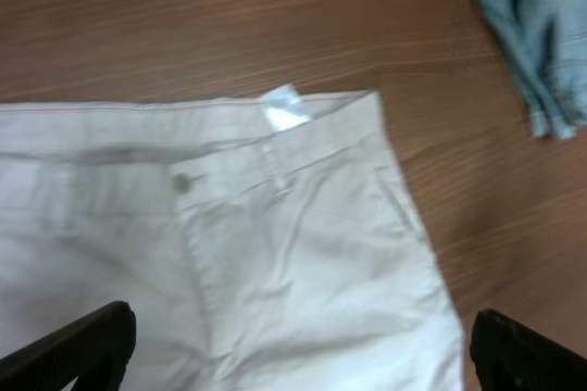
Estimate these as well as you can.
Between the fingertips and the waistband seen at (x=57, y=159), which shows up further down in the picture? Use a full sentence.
In the picture, the fingertips appear further down.
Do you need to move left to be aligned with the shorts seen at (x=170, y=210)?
Yes
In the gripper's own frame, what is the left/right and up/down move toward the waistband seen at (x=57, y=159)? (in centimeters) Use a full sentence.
The alignment correction needed for the waistband seen at (x=57, y=159) in gripper coordinates is 20.1 cm left and 2.5 cm down.
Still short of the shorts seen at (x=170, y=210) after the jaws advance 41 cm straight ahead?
No
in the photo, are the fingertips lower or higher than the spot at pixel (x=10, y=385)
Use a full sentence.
The fingertips are higher in the photo.
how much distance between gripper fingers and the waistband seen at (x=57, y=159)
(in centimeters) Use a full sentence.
From the fingertips, the distance to the waistband seen at (x=57, y=159) comes to 28.2 cm.
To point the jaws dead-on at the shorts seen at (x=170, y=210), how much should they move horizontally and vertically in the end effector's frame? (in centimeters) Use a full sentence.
The alignment correction needed for the shorts seen at (x=170, y=210) in gripper coordinates is 12.0 cm left and 7.6 cm down.
